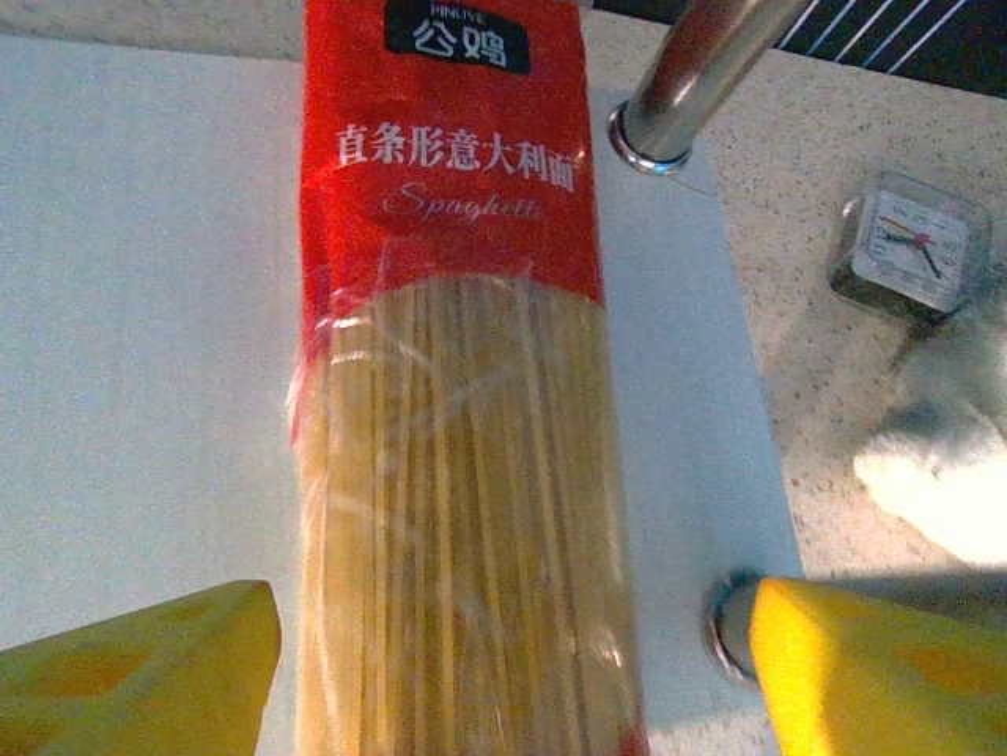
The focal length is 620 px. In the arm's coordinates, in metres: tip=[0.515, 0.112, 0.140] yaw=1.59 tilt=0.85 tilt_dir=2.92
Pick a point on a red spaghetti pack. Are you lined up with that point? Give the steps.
Red spaghetti pack: pixel (457, 394)
Going straight down, the gripper lands at: (472, 613)
Offset right in the picture ~ -0.004 m
Offset up in the picture ~ 0.045 m
Picture right, in the arm's axes = (cos(yaw), sin(yaw)) = (cos(1.59), sin(1.59)) = (-0.019, 1.000)
Picture up, in the arm's axes = (-sin(yaw), cos(yaw)) = (-1.000, -0.019)
Move = offset right * picture right + offset up * picture up = -0.004 * (-0.019, 1.000) + 0.045 * (-1.000, -0.019) = (-0.045, -0.005) m
Target = tip + move = (0.515, 0.112) + (-0.045, -0.005) = (0.470, 0.107) m
Length of the move = sqrt((-0.045)**2 + (-0.005)**2) = 0.045 m
Lined up (within 0.02 m)? 0.045 >= 0.02, so no
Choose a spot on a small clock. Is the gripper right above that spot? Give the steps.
Small clock: pixel (910, 244)
Going straight down, the gripper lands at: (472, 613)
Offset right in the picture ~ 0.218 m
Offset up in the picture ~ 0.158 m
Picture right, in the arm's axes = (cos(yaw), sin(yaw)) = (cos(1.59), sin(1.59)) = (-0.019, 1.000)
Picture up, in the arm's axes = (-sin(yaw), cos(yaw)) = (-1.000, -0.019)
Move = offset right * picture right + offset up * picture up = 0.218 * (-0.019, 1.000) + 0.158 * (-1.000, -0.019) = (-0.162, 0.215) m
Target = tip + move = (0.515, 0.112) + (-0.162, 0.215) = (0.353, 0.327) m
Length of the move = sqrt((-0.162)**2 + 0.215**2) = 0.269 m
Lined up (within 0.02 m)? 0.269 >= 0.02, so no
